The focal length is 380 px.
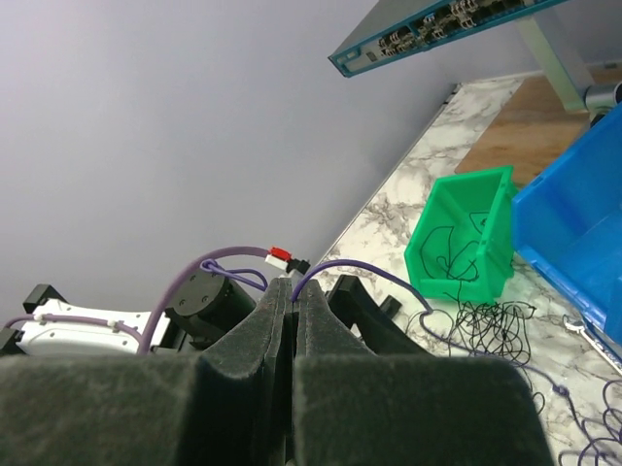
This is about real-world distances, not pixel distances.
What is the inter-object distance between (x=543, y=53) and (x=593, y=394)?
15.06 inches

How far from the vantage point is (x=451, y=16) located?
349mm

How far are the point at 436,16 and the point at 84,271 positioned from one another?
2.350 feet

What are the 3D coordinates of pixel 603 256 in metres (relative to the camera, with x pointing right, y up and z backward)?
(0.320, -0.024, -0.417)

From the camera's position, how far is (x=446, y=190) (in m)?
0.57

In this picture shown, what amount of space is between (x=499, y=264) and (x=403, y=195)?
32.0cm

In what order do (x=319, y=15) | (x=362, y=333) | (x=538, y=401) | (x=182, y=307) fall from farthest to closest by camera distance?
(x=319, y=15), (x=538, y=401), (x=362, y=333), (x=182, y=307)

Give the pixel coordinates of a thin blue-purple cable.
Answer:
[370,265]

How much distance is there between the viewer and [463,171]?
660mm

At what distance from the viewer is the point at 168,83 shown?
0.69 metres

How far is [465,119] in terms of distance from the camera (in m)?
0.77

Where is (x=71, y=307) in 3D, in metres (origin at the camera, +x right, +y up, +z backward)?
(-0.296, -0.088, -0.462)

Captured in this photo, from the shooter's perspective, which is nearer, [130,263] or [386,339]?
[386,339]

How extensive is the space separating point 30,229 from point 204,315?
539mm

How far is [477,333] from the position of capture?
479mm

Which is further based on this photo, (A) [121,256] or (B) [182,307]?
(A) [121,256]

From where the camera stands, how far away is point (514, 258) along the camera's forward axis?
503 mm

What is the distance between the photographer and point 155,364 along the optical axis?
34 mm
